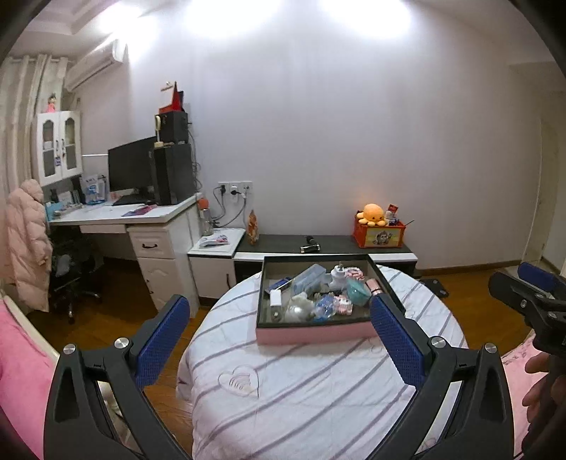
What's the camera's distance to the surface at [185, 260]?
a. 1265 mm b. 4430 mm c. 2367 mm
a
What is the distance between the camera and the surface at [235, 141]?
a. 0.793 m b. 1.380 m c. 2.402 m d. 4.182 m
b
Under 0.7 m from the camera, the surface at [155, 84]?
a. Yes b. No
b
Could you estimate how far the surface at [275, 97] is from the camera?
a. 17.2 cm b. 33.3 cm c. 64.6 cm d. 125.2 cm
d
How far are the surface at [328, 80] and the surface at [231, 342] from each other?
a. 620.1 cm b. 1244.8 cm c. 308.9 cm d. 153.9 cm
d
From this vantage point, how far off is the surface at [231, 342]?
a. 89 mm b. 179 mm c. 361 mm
c
